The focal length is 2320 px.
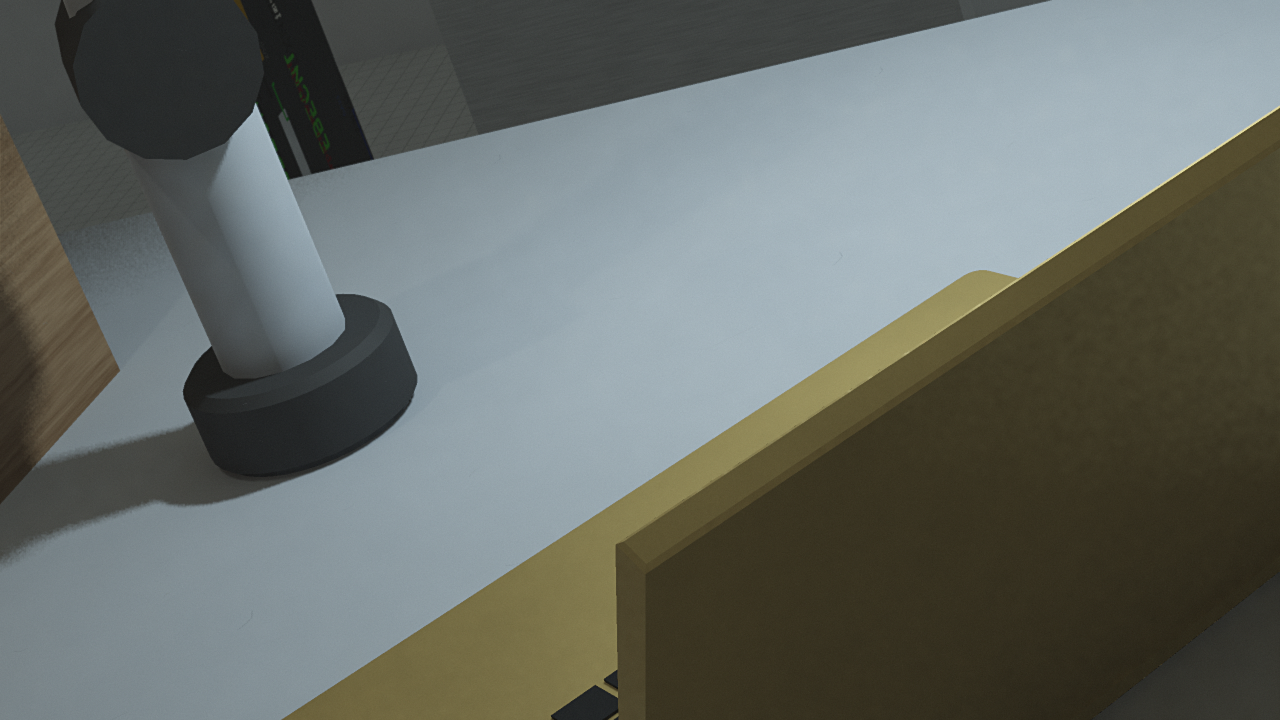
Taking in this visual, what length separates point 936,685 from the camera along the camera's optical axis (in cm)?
51.0

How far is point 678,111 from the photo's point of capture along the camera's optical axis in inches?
42.72

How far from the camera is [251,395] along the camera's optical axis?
85.8 centimetres

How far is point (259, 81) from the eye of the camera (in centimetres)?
81.8

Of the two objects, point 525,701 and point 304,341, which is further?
point 304,341

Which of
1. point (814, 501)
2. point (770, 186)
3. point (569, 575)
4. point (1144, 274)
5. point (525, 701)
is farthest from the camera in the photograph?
point (770, 186)

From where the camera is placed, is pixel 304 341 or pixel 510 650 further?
pixel 304 341

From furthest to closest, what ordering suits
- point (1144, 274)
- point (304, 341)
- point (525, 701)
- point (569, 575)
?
1. point (304, 341)
2. point (569, 575)
3. point (525, 701)
4. point (1144, 274)

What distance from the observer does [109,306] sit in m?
1.094

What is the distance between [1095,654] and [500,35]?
5.692ft

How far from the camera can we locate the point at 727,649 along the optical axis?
0.428 m

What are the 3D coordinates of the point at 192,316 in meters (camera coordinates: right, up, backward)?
(-0.202, 0.020, -1.048)

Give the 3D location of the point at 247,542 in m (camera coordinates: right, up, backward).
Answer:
(-0.141, -0.065, -0.833)

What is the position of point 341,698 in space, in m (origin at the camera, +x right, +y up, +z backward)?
(-0.089, -0.101, -0.696)

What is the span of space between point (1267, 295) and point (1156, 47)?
49.5 centimetres

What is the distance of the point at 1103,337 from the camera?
45.5 cm

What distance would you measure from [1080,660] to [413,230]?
55.2 cm

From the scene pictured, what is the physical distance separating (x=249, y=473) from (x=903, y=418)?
1.628ft

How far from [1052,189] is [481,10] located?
1412 mm

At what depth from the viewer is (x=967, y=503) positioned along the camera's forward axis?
0.460 meters

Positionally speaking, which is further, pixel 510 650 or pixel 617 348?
pixel 617 348

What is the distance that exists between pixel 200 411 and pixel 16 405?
11.9 cm

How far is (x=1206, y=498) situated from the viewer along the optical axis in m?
0.553
